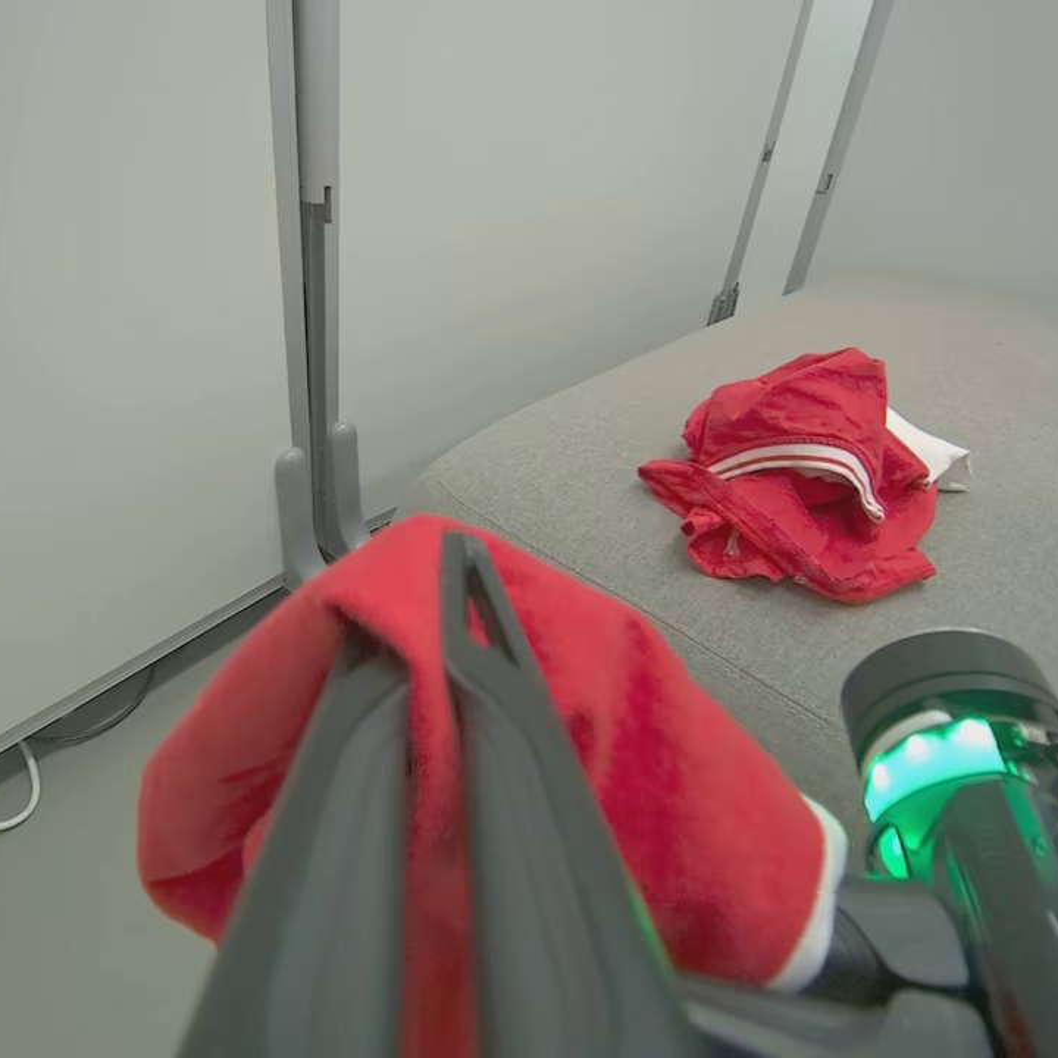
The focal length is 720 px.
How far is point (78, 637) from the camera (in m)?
0.670
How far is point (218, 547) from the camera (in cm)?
75.8
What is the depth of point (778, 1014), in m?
0.096
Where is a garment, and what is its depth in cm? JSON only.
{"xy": [801, 490], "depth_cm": 47.4}
